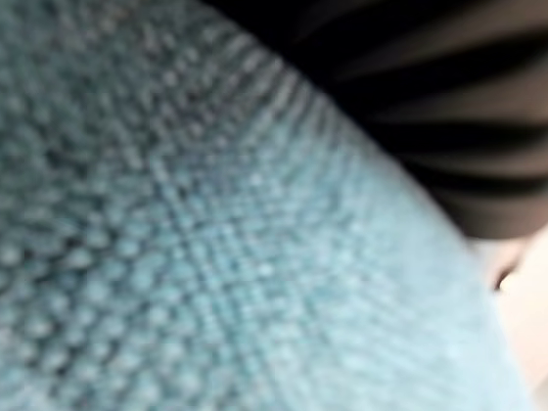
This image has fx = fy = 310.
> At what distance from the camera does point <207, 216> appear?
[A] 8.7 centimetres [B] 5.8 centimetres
[A]
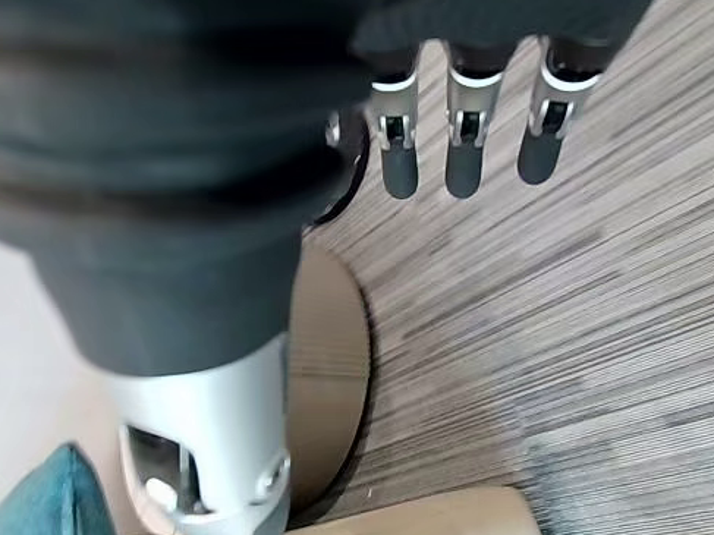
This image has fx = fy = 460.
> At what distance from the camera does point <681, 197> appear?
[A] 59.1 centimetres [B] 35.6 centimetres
[A]
